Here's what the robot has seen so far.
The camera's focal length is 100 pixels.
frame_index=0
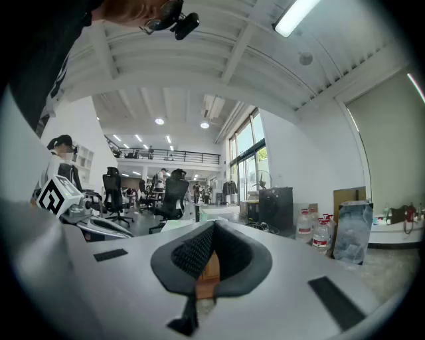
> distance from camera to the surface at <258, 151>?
4.09 metres
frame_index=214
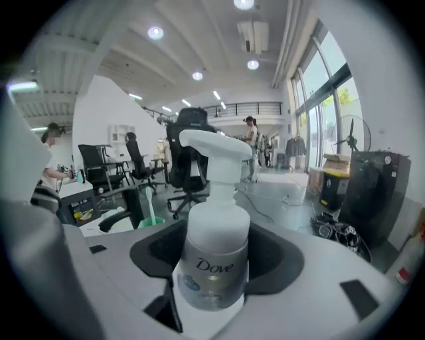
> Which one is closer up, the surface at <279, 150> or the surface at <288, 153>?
the surface at <288, 153>
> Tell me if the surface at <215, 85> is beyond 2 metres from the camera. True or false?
true
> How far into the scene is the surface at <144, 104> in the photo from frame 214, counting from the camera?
6.65 metres
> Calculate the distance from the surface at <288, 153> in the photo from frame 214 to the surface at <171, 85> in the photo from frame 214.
8.45 metres
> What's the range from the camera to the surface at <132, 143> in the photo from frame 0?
6.56 metres
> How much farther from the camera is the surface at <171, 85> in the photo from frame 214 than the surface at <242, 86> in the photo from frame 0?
3.98 metres
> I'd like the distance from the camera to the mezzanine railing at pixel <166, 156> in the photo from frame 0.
7.14 metres
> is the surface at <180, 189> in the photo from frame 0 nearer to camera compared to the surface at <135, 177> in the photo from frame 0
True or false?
true
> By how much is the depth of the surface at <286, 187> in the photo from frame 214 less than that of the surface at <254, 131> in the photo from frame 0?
2.23 metres
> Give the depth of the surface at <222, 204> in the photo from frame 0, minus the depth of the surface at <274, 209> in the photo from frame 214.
5.30 metres
